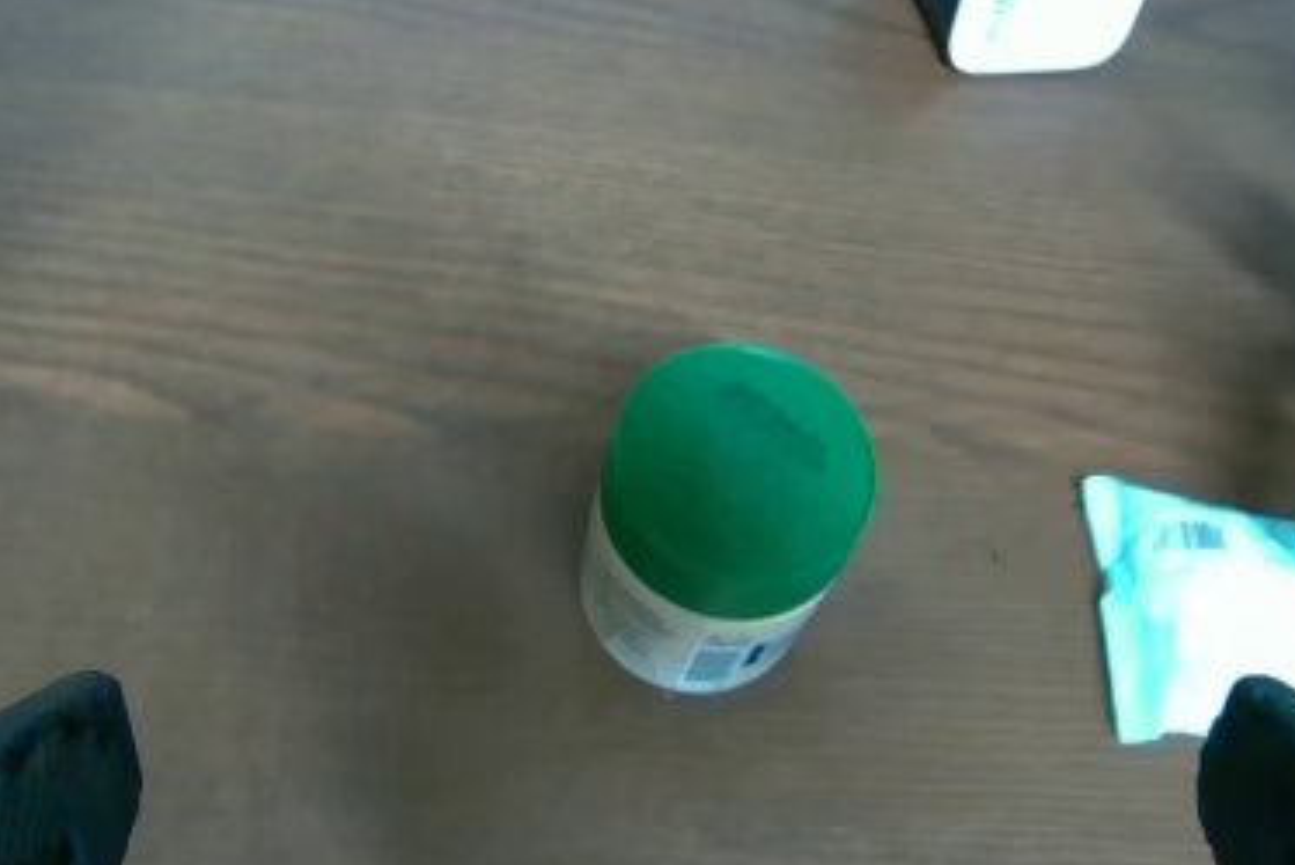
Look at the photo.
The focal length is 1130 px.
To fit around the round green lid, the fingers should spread 0.062m.
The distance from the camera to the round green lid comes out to 0.270m.
